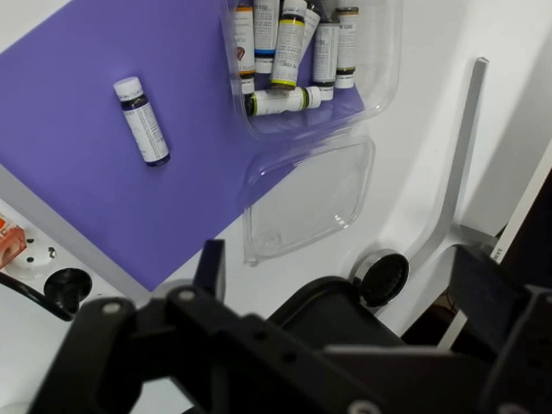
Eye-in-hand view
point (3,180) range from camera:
33.6 centimetres
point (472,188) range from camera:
68.9 centimetres
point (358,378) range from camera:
8.8 centimetres
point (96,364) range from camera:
8.7 centimetres
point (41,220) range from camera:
35.4 centimetres
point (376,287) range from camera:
59.9 centimetres
